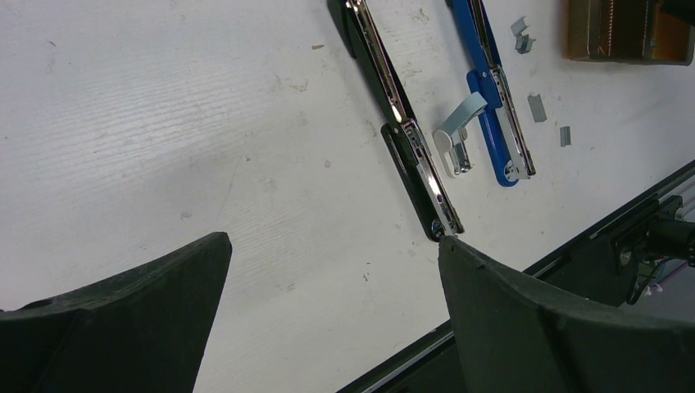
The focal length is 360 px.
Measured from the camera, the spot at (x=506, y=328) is eighty-six millimetres away.
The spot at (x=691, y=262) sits five hundred forty-three millimetres from the camera.
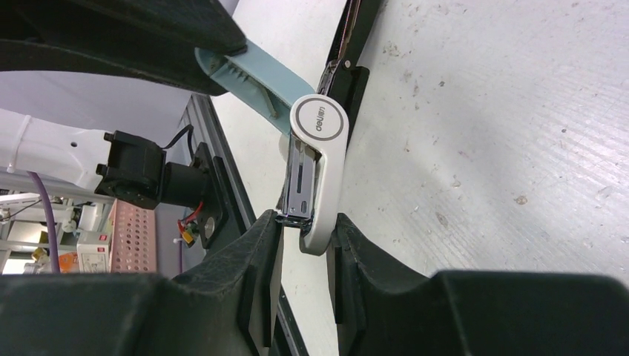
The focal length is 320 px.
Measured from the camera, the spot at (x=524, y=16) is one hundred eighty-four millimetres away.
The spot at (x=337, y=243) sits one hundred six millimetres from the camera.
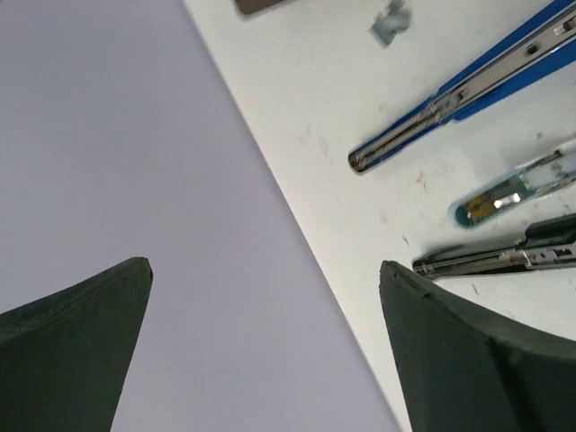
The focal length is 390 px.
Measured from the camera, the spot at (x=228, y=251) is six hundred seventy-one millimetres away.
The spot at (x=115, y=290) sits one hundred fourteen millimetres from the camera.
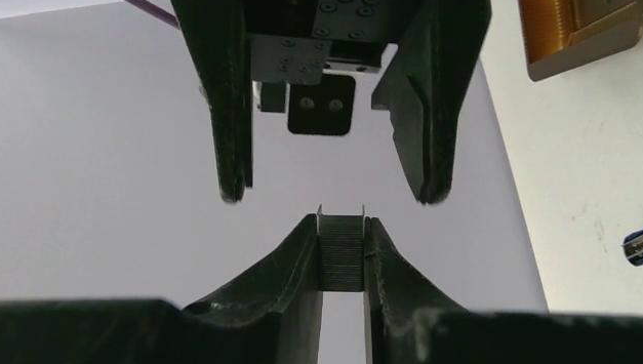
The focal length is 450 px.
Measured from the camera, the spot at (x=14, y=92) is eight hundred thirty millimetres away.
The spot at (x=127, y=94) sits eight hundred twelve millimetres from the camera.
